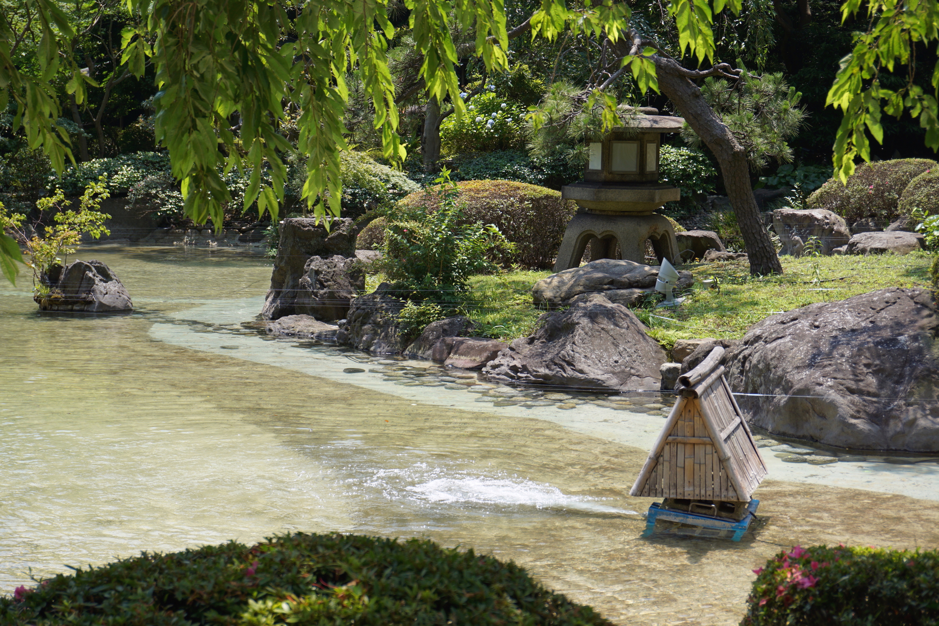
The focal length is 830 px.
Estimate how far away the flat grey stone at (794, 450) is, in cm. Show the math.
Edge pixels: (770, 446), (814, 451)
Physical size ≈ 32.9 cm
Apparent size = sqrt((814 - 770)^2 + (451 - 446)^2) = 44 px
Depth = focal length * physical size / apparent size = 830 * 32.9 / 44 = 620.6 cm
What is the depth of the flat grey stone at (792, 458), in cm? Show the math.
Edge pixels: (780, 458), (807, 458)
Physical size ≈ 19.1 cm
Apparent size = 807 - 780 = 27 px
Depth = focal length * physical size / apparent size = 830 * 19.1 / 27 = 587.1 cm
